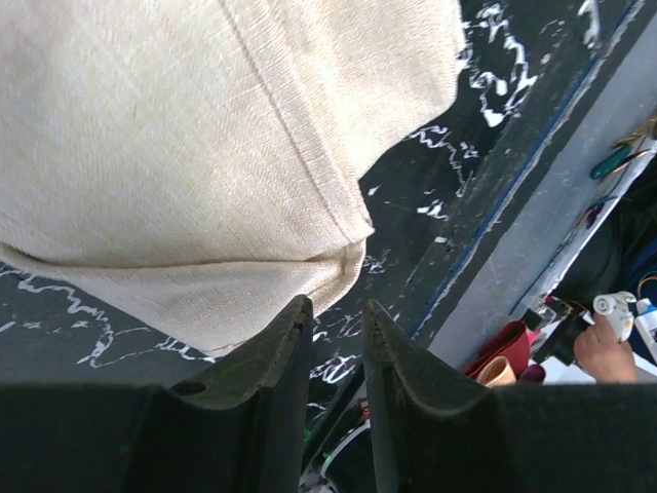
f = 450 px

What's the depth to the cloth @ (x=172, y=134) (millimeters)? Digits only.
123

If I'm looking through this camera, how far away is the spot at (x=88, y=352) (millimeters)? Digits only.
158

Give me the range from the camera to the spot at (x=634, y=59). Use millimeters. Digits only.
365

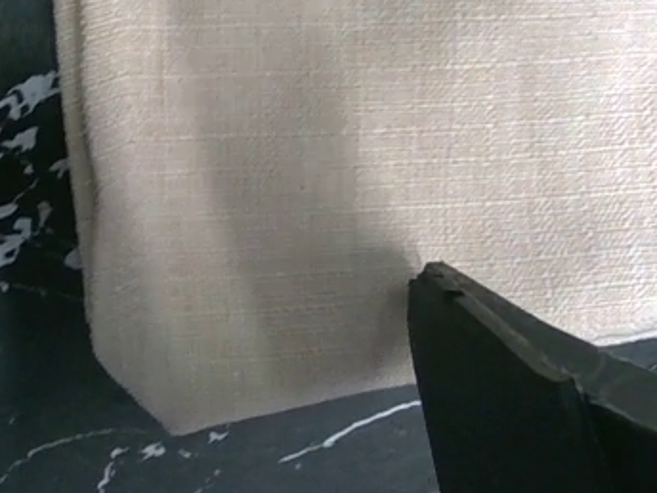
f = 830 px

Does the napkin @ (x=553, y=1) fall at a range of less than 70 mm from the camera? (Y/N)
N

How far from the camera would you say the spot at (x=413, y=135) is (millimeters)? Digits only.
157

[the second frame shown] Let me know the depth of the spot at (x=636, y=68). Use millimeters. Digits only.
164

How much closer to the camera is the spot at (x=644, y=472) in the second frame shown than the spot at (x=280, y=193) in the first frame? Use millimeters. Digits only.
80

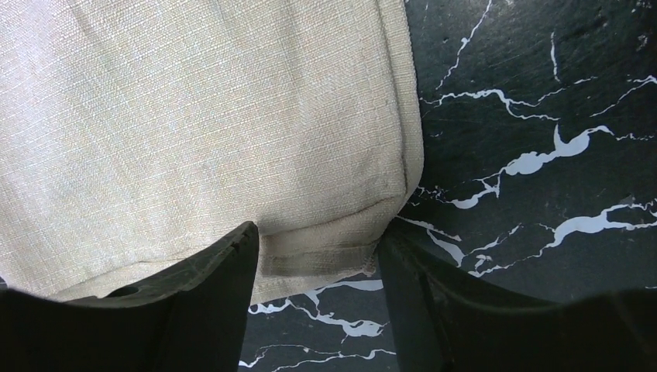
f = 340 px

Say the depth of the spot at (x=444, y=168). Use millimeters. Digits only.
135

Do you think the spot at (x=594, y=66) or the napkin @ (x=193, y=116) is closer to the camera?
spot at (x=594, y=66)

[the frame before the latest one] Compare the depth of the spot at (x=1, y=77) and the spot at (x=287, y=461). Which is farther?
spot at (x=287, y=461)

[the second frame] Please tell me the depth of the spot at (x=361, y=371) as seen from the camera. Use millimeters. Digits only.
162

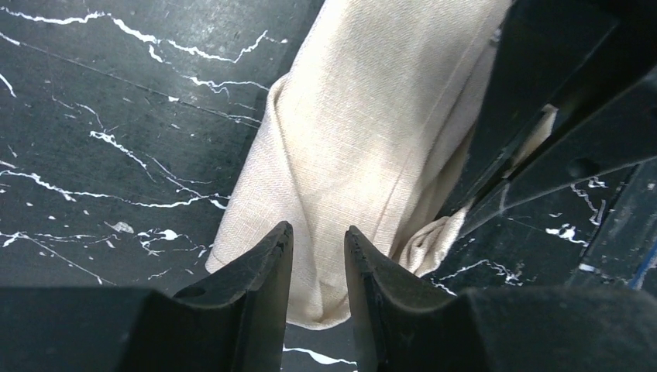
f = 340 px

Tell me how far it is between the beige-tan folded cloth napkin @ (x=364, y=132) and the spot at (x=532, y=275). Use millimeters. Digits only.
179

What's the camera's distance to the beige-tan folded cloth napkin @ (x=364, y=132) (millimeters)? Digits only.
171

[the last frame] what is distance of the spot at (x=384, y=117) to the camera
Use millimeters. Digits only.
173

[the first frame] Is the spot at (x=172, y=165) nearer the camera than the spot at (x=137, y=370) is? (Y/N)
Y

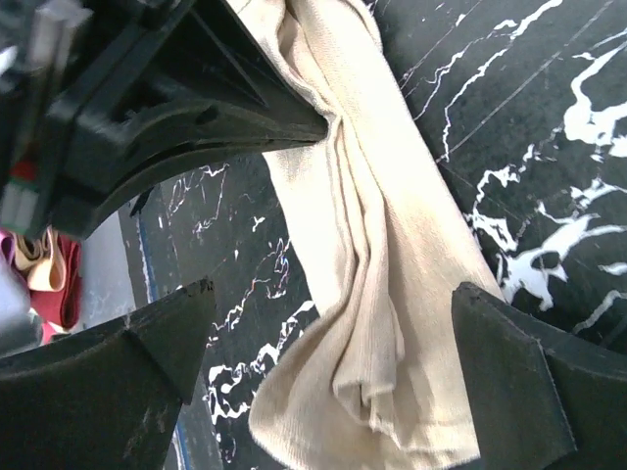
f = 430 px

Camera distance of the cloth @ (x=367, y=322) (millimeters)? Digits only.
154

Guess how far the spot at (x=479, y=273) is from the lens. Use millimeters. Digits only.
147

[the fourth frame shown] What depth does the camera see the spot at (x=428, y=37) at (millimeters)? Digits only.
166

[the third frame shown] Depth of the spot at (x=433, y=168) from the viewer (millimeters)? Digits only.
136

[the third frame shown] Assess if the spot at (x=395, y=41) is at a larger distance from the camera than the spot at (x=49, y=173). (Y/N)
N

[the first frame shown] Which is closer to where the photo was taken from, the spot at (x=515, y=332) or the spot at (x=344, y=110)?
spot at (x=344, y=110)

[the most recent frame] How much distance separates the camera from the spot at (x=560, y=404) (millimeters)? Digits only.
69

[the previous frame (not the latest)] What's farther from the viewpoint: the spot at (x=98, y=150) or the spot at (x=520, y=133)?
spot at (x=98, y=150)

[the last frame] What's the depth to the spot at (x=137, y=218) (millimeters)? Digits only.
464

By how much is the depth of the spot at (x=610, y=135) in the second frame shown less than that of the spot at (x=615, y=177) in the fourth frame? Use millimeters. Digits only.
69

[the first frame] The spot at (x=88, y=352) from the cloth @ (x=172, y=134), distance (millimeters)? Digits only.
87

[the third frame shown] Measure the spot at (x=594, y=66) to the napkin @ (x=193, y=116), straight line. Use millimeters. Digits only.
152

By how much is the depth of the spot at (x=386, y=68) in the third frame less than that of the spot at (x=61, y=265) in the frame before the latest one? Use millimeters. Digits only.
40

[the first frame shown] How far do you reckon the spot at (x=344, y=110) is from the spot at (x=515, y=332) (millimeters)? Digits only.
585

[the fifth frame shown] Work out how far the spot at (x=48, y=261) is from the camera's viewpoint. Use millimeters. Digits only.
650

